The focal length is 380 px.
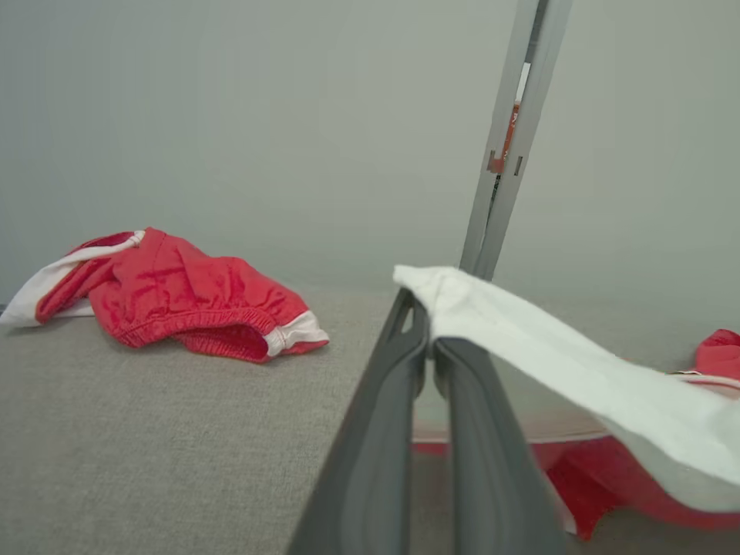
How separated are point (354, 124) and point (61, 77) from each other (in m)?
0.460

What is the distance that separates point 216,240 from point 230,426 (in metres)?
0.531

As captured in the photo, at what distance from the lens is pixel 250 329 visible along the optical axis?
32.4 centimetres

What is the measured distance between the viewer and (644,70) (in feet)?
1.794

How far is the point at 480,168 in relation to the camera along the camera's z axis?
642 millimetres

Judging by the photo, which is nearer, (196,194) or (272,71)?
(272,71)

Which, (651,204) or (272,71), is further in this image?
(651,204)

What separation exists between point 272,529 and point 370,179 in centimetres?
54.9

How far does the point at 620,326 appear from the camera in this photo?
425 millimetres

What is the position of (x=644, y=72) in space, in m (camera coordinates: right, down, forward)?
(0.452, -0.341, 0.548)

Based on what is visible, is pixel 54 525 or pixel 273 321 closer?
pixel 54 525

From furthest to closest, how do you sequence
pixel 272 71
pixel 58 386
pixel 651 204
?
pixel 651 204
pixel 272 71
pixel 58 386

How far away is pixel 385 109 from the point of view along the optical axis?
0.606 m

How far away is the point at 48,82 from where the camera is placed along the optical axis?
0.616 meters

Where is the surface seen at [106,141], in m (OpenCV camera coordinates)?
(-0.434, -0.227, 0.656)

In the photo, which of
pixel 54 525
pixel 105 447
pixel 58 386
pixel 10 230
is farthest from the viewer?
pixel 10 230

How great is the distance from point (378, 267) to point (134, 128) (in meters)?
0.472

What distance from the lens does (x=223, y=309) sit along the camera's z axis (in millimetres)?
324

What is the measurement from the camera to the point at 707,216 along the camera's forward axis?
65.3 centimetres

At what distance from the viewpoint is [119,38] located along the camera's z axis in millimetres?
580

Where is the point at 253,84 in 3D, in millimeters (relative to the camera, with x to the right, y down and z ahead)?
(-181, -305, 601)

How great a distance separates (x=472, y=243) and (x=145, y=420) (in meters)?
0.587

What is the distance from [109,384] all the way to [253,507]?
0.155m
